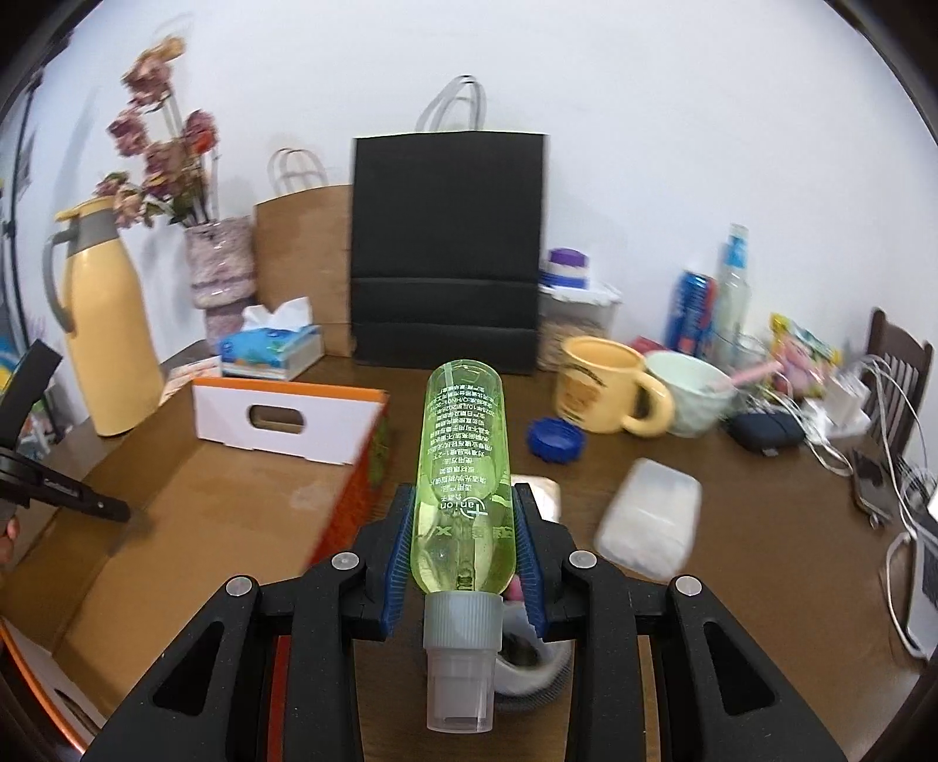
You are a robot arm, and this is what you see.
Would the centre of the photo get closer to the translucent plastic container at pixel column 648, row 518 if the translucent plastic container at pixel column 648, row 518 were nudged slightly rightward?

No

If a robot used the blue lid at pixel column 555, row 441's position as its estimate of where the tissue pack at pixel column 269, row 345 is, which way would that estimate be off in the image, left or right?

Right

